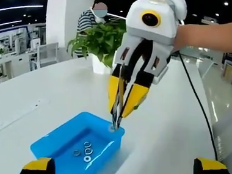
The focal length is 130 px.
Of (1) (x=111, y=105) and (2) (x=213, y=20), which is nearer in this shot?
(1) (x=111, y=105)

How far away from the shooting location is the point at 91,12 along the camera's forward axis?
1447 mm

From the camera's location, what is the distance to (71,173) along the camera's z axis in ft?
0.64

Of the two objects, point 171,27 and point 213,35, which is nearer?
point 171,27

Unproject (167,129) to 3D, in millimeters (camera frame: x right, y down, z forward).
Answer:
(146, 119, 330)

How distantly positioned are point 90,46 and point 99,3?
47.31 inches

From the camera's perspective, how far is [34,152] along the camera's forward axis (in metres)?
0.18

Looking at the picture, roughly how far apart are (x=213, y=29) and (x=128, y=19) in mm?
215

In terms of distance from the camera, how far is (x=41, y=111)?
1.263ft

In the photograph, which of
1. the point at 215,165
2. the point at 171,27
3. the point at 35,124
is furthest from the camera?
the point at 35,124

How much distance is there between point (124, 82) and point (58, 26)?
3423mm

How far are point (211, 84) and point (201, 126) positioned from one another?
12.994 feet

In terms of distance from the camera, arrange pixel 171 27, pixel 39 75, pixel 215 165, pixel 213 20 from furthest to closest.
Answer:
pixel 213 20 → pixel 39 75 → pixel 171 27 → pixel 215 165

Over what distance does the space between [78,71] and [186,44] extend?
71.4 centimetres

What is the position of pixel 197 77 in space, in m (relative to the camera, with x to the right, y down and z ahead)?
(0.671, -0.099, 0.909)

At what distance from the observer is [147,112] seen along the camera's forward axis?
1.343 feet

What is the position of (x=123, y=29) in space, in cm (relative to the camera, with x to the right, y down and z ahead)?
(3.9, -33.0, 68.8)

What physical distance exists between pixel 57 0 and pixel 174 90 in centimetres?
361.7

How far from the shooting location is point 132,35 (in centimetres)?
19.9

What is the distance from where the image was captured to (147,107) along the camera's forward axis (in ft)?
1.46

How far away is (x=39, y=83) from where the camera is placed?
2.081ft

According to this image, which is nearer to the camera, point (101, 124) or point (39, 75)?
point (101, 124)

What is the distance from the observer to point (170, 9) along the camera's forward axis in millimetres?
137
